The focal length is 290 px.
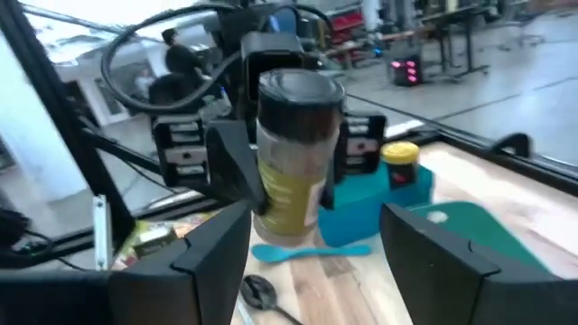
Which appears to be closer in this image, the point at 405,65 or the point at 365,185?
the point at 365,185

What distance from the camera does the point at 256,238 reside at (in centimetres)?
50.3

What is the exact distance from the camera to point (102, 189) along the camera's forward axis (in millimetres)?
582

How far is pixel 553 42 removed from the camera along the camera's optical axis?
14.310ft

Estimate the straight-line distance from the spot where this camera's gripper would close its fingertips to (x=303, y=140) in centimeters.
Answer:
4.4

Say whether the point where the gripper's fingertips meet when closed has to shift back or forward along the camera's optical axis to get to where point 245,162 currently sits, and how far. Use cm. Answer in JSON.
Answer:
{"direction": "forward", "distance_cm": 7.7}

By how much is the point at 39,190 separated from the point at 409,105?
183.18 inches

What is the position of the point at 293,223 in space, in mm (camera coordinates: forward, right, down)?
(173, 2, 35)

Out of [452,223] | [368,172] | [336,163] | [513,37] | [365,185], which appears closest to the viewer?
[336,163]

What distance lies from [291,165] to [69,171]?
4160 mm

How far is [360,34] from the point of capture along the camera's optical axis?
5.097 m

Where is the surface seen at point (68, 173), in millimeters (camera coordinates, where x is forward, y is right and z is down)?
(3414, -2588, 114)

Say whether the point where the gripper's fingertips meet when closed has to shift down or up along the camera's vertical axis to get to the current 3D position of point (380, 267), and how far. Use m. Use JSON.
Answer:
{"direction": "down", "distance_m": 0.114}

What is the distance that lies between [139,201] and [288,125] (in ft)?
2.082

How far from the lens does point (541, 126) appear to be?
8.109ft

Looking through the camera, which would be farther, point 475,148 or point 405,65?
point 405,65

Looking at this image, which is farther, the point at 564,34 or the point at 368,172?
the point at 564,34

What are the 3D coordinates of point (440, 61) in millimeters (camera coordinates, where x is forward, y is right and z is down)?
(4584, 2372, -1604)

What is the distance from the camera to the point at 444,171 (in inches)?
21.60

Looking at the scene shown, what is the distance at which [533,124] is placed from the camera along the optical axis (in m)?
2.561

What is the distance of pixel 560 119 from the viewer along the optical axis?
249.4 centimetres

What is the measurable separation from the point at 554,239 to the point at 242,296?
15.03 inches

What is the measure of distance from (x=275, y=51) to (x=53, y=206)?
161.05 inches

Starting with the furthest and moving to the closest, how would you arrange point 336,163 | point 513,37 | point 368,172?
1. point 513,37
2. point 368,172
3. point 336,163

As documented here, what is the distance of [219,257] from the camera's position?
73mm

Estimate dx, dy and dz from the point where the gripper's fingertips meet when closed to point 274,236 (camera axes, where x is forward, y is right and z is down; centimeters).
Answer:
(7.2, -2.0, 2.6)

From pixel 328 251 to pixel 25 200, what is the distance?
453.6 centimetres
